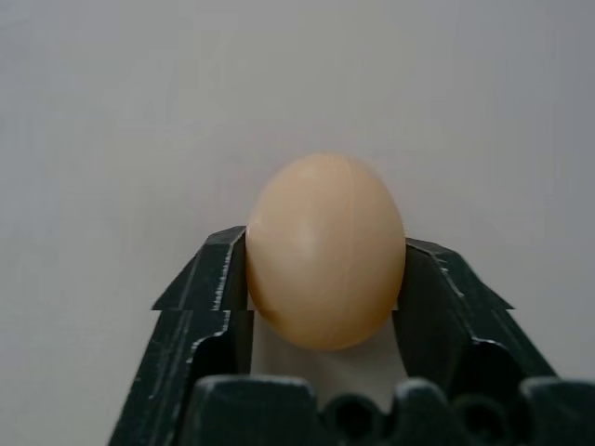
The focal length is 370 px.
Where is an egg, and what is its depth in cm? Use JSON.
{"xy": [325, 234], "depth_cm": 7.9}
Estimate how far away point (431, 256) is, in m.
0.075
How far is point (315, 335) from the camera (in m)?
0.078
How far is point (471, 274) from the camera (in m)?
0.070
